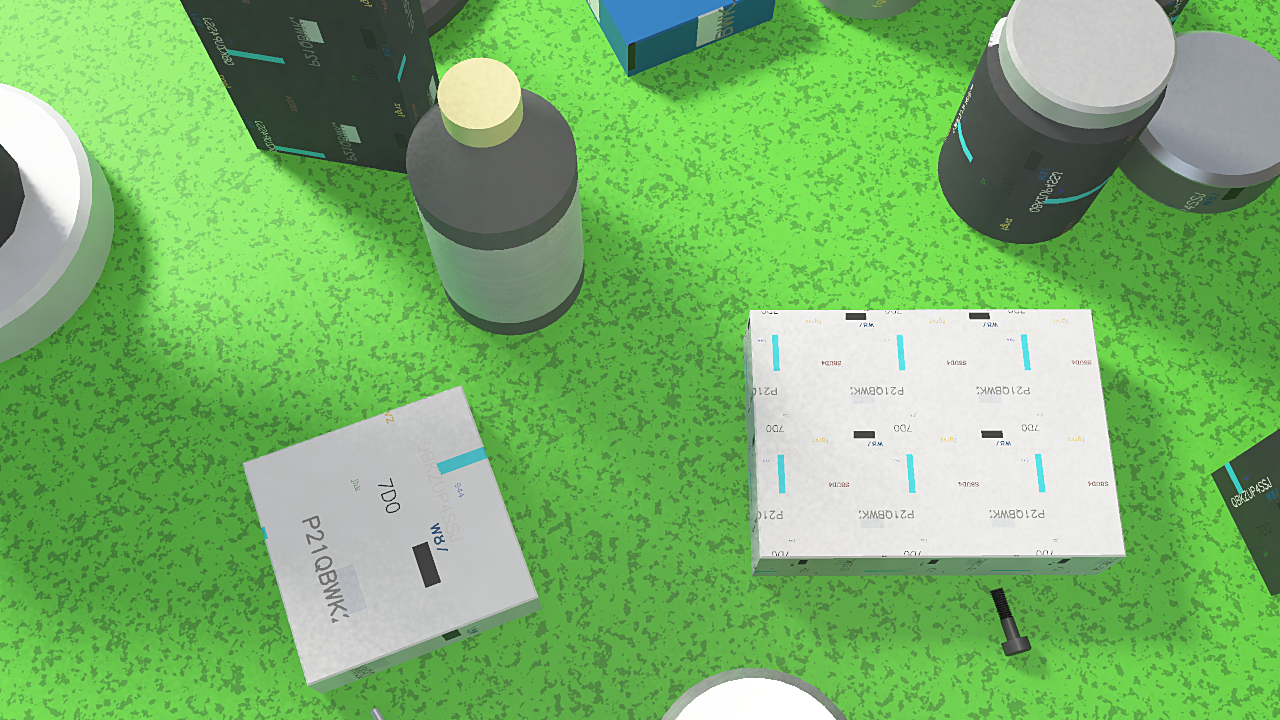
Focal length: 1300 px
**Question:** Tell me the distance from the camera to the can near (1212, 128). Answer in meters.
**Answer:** 0.602 m

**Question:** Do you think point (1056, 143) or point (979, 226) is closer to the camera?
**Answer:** point (1056, 143)

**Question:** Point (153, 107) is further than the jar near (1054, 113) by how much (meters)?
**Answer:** 0.123 m

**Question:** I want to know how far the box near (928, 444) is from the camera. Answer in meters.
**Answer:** 0.544 m

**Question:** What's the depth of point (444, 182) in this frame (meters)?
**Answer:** 0.495 m

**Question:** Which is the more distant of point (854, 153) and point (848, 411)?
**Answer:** point (854, 153)

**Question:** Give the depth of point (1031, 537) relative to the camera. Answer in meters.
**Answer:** 0.530 m

